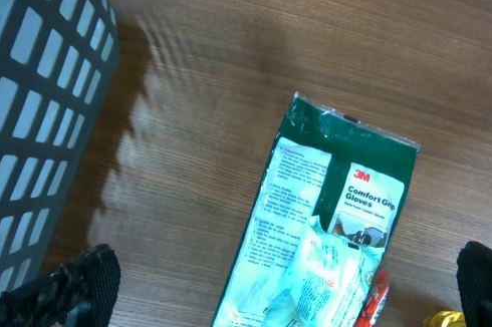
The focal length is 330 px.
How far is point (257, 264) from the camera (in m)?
0.281
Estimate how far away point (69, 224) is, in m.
0.281
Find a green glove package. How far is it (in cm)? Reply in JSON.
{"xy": [340, 162], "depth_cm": 30.5}
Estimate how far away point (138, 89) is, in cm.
30.3
